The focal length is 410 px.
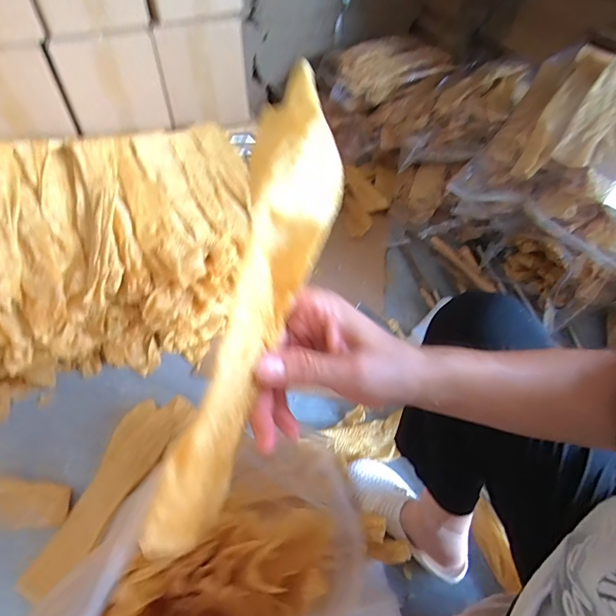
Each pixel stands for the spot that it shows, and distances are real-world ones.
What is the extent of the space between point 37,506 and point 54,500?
0.084 feet

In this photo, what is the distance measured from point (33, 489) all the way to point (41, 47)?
854 millimetres

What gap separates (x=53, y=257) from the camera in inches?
29.04

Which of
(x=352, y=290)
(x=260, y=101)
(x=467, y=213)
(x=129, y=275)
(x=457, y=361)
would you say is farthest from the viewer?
(x=260, y=101)

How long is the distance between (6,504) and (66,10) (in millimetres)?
927

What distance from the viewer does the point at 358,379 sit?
224 millimetres

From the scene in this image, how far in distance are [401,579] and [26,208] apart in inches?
36.68

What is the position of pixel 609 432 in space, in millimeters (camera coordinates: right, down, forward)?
(241, 100, 326)

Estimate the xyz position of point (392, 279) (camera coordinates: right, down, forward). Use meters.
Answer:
(0.228, -0.078, 1.098)

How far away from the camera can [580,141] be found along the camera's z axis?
2.564ft

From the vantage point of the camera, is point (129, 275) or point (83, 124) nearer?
point (129, 275)

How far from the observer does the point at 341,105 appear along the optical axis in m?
1.332

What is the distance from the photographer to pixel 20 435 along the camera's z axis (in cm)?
80.0

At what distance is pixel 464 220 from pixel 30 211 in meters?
0.986

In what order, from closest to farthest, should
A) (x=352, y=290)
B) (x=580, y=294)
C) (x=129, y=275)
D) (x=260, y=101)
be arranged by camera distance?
(x=129, y=275) → (x=580, y=294) → (x=352, y=290) → (x=260, y=101)

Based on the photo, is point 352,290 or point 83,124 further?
point 352,290

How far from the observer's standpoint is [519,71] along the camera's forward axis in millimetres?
1152

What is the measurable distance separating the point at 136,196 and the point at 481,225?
83.5 cm

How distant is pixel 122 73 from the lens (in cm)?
91.1

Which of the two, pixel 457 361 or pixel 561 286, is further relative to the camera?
pixel 561 286

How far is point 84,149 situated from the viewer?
2.722ft

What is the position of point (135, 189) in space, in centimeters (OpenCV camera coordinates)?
(-36.0, -24.6, 84.8)

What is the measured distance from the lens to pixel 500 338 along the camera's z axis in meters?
0.474
